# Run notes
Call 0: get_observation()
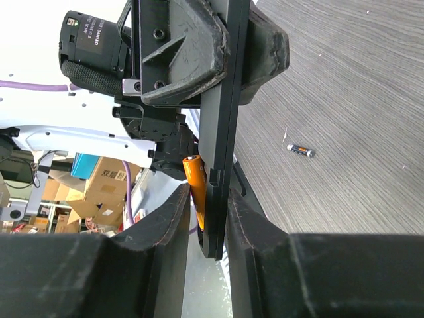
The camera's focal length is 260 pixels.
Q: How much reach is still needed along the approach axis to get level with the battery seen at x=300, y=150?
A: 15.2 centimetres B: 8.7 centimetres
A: A
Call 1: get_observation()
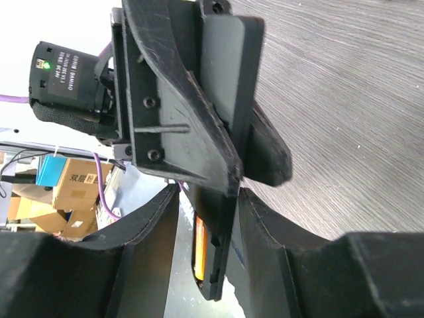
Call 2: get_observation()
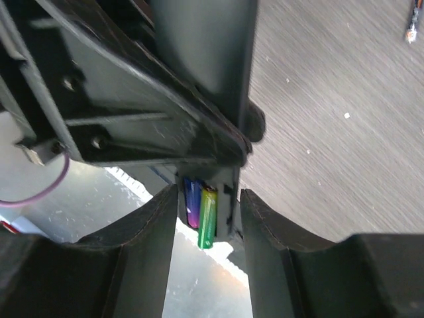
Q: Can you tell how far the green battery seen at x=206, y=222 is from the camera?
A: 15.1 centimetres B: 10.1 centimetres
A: A
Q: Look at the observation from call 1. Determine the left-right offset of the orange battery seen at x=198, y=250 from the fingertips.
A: Left by 0.5 centimetres.
